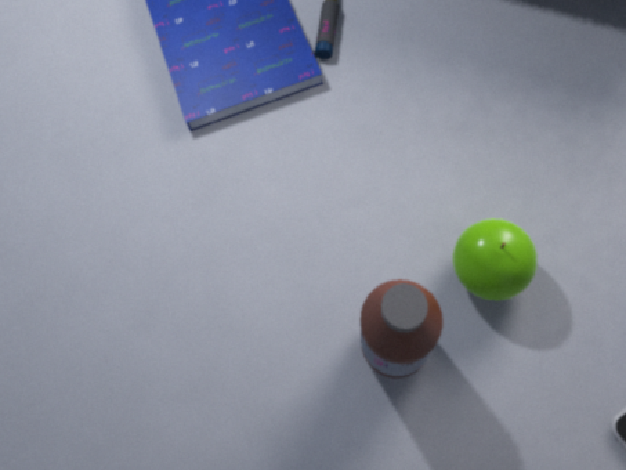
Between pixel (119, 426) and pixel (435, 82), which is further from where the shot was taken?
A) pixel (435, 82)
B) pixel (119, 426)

A)

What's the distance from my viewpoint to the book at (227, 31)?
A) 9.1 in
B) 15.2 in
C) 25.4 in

C)

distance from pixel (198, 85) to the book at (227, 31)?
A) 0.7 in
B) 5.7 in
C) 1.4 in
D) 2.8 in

D)

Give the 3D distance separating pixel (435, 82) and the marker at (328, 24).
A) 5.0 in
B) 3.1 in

A)

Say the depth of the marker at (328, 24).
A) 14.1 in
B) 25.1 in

B)

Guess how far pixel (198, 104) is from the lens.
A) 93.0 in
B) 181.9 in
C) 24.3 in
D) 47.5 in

C)

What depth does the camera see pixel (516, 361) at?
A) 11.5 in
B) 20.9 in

B)

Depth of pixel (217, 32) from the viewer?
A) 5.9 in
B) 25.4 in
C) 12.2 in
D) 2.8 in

B)

